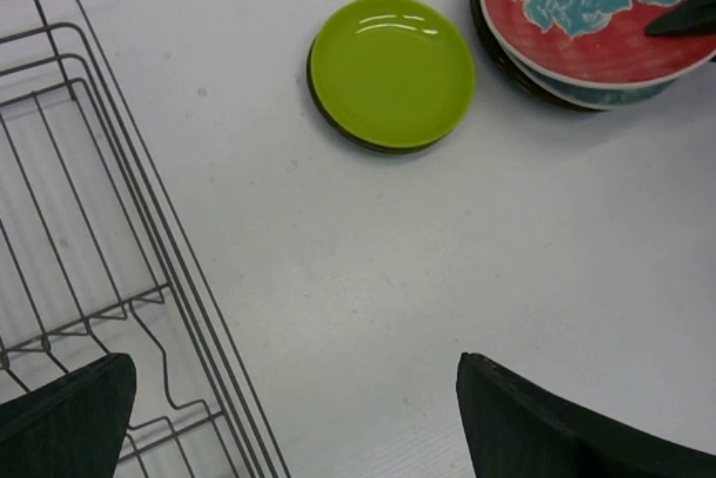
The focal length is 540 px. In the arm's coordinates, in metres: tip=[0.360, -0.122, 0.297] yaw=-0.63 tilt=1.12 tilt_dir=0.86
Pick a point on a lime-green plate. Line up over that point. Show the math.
Lime-green plate: at (391, 77)
Where the gripper would land: (252, 408)
Offset right in the picture ≈ 0.120 m
Offset up in the picture ≈ 0.298 m
Picture right, in the arm's axes = (cos(yaw), sin(yaw)) = (cos(-0.63), sin(-0.63)) = (0.808, -0.589)
Picture up, in the arm's axes = (-sin(yaw), cos(yaw)) = (0.589, 0.808)
Move = offset right × picture right + offset up × picture up = 0.120 × (0.808, -0.589) + 0.298 × (0.589, 0.808) = (0.272, 0.170) m
Target = tip + move = (0.360, -0.122) + (0.272, 0.170) = (0.632, 0.048) m
Length of the move = √(0.272² + 0.170²) = 0.321 m
Lined up before moving (within 0.02 m)? 0.321 ≥ 0.02, so no
